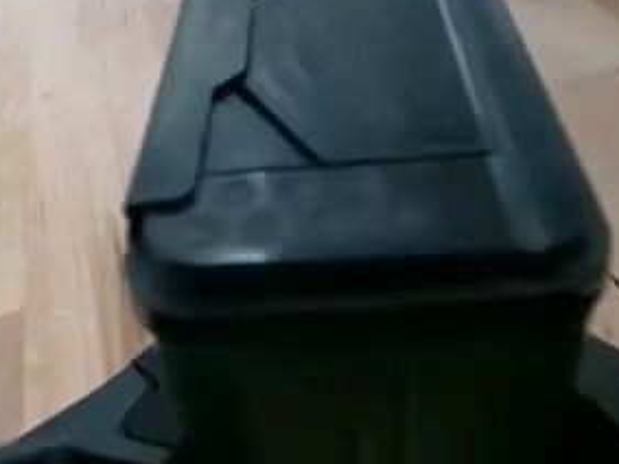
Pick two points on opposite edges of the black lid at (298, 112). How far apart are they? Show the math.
Real size ≈ 3.4 cm
Opposite edges: (152, 121), (548, 98)
Apparent size = √((548 - 152)² + (121 - 98)²) = 397 px
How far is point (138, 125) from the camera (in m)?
0.21
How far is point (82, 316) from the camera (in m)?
0.16
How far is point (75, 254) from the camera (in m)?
0.17
